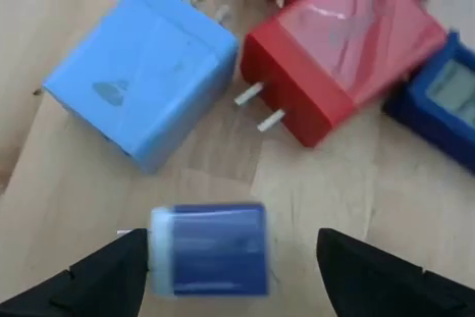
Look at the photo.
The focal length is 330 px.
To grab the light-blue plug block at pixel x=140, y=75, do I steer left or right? left
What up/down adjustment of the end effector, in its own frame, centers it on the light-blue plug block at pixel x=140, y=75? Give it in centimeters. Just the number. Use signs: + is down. -5.1
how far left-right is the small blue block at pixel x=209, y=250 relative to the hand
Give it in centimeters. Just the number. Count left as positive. +0.8
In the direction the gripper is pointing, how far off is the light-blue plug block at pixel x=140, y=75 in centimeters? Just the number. 1.6
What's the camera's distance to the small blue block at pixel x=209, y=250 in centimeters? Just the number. 9.4
